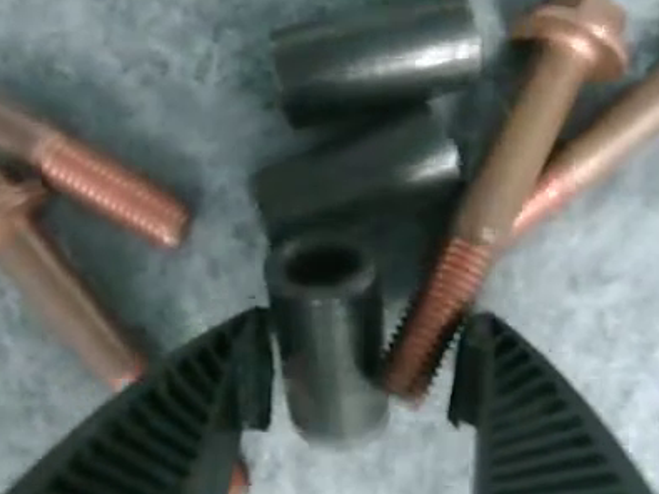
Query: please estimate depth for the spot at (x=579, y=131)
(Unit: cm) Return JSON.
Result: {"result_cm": 13.4}
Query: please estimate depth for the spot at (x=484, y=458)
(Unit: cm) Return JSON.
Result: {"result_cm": 9.4}
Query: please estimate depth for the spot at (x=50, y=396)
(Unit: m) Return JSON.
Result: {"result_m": 0.143}
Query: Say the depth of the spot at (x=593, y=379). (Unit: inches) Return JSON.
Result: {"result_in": 5.4}
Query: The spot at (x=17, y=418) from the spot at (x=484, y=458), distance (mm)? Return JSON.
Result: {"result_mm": 92}
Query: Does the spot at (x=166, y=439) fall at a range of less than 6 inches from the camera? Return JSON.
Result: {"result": true}
